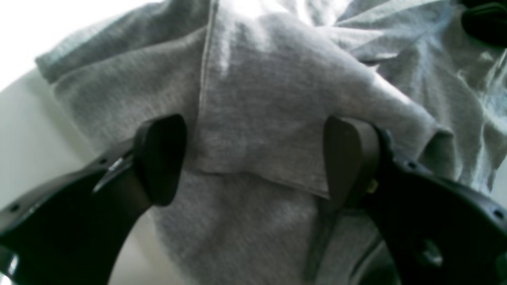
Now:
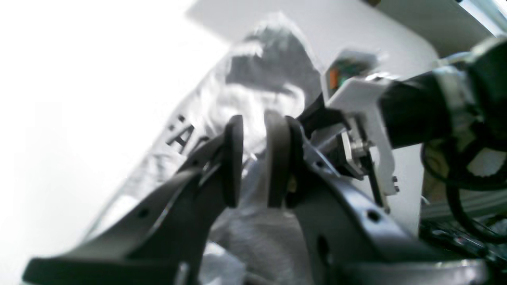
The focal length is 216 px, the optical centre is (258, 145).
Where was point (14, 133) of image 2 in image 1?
out of view
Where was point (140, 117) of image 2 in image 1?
out of view
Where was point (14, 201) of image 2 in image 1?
out of view
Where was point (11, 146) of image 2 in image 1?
out of view
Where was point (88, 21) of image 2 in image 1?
out of view
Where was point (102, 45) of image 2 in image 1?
out of view
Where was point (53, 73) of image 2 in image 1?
out of view
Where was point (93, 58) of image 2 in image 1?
out of view
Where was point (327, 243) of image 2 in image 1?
on the gripper
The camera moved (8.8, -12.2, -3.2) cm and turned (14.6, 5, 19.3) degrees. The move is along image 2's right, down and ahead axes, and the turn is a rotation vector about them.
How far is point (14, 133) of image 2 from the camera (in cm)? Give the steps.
Match in image 1: out of view, so can't triangulate
Depth by eye ≈ 21.0 cm
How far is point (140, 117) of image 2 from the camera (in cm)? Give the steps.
Match in image 1: out of view, so can't triangulate
Depth by eye ≈ 24.1 cm
